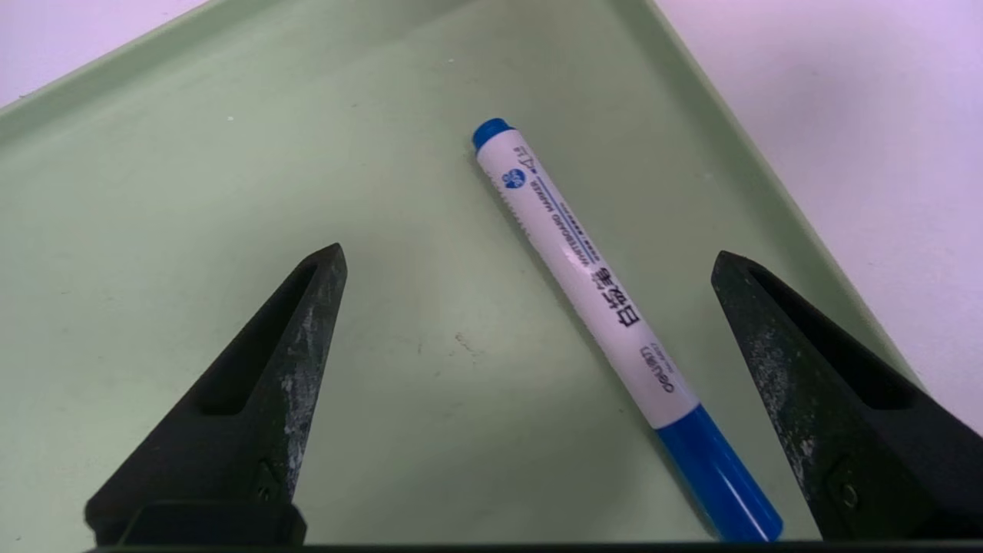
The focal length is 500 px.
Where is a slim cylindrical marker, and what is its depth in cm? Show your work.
Location: (588, 296)
Edge pixels: (602, 350), (644, 321)
Apparent span = √((644 - 602)² + (350 - 321)²) = 51 px
Real span ≈ 1.5 cm
Depth = focal length · real span / apparent span = 500 · 1.5 / 51 = 14.7 cm
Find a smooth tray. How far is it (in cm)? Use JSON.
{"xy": [193, 154], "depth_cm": 18.5}
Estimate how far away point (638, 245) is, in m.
0.162
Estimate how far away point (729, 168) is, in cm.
16.4
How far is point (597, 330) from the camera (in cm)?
14.6
